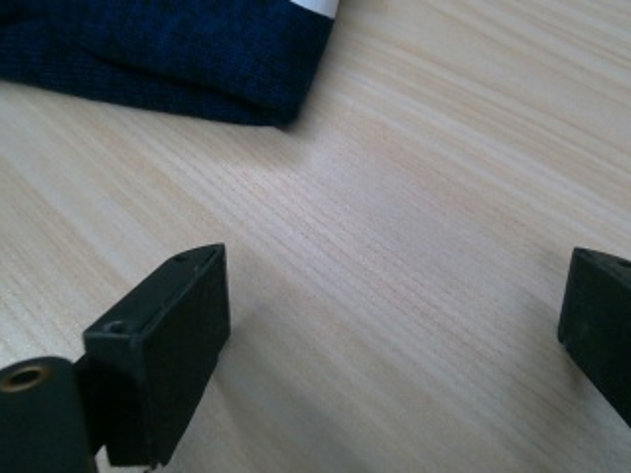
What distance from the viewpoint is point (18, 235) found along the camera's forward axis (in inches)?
5.00

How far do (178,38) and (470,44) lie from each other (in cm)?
10.1

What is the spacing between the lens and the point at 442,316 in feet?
0.346

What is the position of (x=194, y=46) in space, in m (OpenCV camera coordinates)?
(-0.039, -0.063, 0.144)

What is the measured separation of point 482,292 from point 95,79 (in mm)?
142

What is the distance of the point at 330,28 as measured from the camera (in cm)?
15.0

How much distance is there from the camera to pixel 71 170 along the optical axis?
5.37 inches

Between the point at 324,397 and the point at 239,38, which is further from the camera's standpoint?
the point at 239,38

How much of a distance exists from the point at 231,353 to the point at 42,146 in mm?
94

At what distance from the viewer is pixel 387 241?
11.6 centimetres

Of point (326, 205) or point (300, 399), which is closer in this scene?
point (300, 399)

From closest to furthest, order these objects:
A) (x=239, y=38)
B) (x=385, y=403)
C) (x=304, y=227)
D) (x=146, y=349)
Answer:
1. (x=146, y=349)
2. (x=385, y=403)
3. (x=304, y=227)
4. (x=239, y=38)

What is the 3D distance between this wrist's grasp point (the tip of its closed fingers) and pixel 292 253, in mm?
25

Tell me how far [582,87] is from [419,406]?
11.9cm

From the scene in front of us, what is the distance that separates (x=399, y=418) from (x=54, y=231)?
106 millimetres

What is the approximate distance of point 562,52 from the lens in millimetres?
145

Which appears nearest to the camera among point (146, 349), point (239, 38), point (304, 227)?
point (146, 349)

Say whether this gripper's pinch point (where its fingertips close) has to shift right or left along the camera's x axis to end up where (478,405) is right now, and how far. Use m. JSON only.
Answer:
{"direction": "right", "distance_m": 0.019}

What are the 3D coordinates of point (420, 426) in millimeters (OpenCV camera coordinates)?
(24, 43, 94)

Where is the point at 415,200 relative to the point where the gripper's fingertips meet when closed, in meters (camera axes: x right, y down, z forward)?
(0.010, -0.017, 0.010)

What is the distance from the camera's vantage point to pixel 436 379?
9.9cm

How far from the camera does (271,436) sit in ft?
0.317

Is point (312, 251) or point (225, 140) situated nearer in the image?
point (312, 251)

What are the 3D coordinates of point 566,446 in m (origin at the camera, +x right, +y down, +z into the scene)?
(0.055, 0.046, 0.090)

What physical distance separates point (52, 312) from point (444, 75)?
13.7 centimetres

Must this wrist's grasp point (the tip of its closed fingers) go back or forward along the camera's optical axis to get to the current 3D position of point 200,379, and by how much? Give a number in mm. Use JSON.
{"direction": "back", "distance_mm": 33}

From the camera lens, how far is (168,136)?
14.0cm
